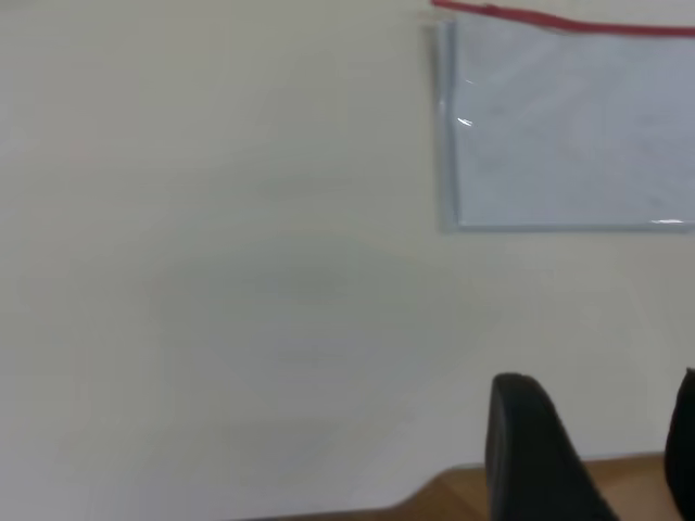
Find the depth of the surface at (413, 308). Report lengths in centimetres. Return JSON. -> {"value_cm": 52.6}
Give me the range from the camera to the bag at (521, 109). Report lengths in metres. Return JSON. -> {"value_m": 0.611}
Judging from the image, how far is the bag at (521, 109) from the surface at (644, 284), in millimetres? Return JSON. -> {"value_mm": 191}
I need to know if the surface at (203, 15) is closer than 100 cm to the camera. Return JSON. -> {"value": true}
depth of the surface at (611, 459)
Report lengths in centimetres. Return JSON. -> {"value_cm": 49.1}
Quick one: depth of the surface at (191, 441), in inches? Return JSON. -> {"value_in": 18.5}
